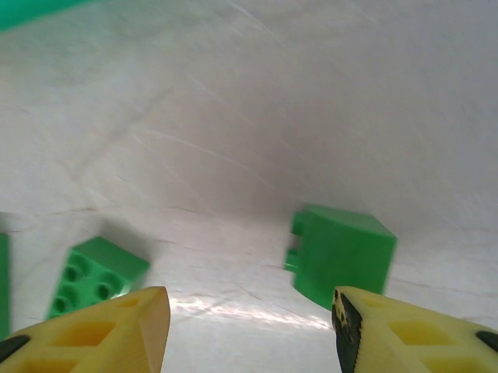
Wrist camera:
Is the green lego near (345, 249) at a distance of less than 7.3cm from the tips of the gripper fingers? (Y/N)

Y

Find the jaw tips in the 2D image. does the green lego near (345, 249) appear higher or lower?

higher

